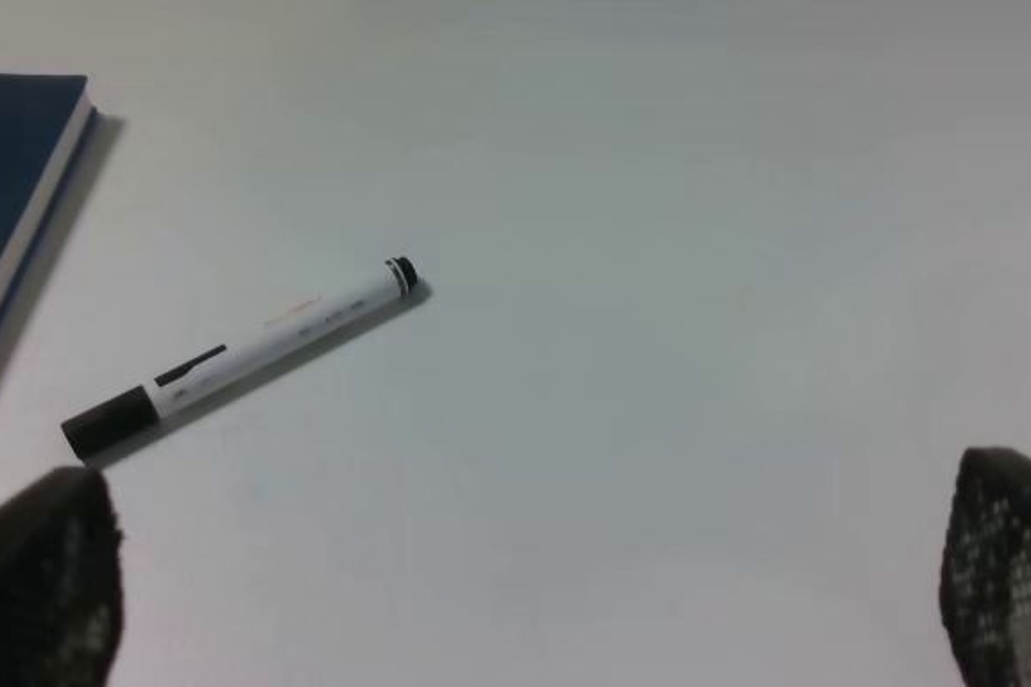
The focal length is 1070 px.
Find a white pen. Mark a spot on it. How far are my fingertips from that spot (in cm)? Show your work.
Where the fingertips would meet: at (535, 541), depth ≈ 12.0 cm
White pen: at (145, 405), depth ≈ 40.0 cm
Ahead = object depth − fingertip depth = 40.0 − 12.0 = 28.0 cm
Right of the fingertips ≈ -13.3 cm
Down from the fingertips ≈ 2.1 cm
Distance = √(ahead² + right² + down²) = √(28.0² + (-13.3)² + 2.1²) = 31.1 cm
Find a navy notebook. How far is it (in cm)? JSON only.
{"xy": [2, 133], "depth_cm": 47.5}
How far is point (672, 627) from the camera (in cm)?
35.3
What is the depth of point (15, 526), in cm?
10.0
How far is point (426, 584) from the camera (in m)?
0.363
